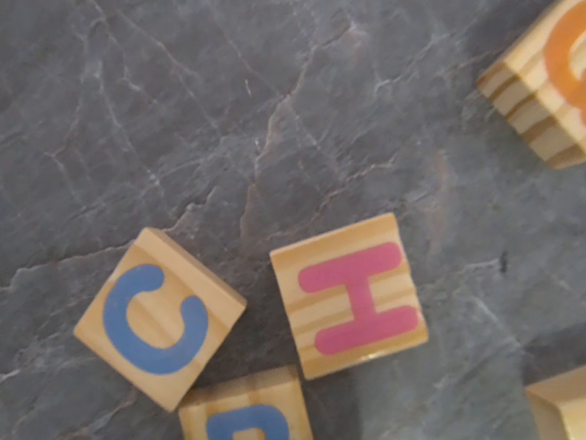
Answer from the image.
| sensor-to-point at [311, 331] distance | 0.09 metres |
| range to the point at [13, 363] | 0.10 metres |
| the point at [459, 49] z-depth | 0.11 metres |
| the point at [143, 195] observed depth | 0.11 metres |
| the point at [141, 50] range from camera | 0.11 metres |
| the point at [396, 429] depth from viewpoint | 0.11 metres |
